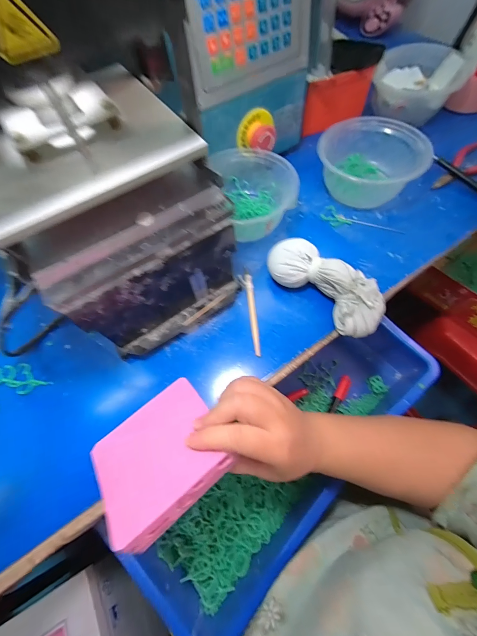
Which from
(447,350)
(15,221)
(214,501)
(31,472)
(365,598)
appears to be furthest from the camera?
(447,350)

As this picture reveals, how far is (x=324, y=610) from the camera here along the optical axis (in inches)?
8.07

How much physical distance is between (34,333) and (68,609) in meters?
0.342

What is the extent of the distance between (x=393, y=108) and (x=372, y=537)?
60.6cm

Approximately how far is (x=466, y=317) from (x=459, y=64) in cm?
43.5

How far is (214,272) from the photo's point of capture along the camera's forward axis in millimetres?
275

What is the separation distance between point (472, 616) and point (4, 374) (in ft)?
1.435

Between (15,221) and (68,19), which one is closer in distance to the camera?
(68,19)

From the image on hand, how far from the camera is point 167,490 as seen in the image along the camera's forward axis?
0.196 meters

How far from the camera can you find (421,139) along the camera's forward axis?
0.338m

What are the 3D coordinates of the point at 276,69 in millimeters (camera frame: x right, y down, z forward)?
(46, -303, 319)

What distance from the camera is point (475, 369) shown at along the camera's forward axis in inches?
21.50

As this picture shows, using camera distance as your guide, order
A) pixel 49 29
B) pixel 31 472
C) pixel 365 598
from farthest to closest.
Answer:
pixel 31 472 > pixel 365 598 > pixel 49 29

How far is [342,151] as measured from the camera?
0.385 meters

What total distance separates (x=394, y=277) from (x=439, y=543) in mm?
255

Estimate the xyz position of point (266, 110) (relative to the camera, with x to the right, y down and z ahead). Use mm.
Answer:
(38, -275, 348)

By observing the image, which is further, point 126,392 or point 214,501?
point 214,501

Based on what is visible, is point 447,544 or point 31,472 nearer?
point 447,544

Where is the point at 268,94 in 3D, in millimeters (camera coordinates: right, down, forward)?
(39, -289, 339)

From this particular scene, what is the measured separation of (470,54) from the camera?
0.394 metres

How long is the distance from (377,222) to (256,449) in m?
0.328

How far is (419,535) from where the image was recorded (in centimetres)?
22.1

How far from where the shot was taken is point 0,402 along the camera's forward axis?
0.281 m
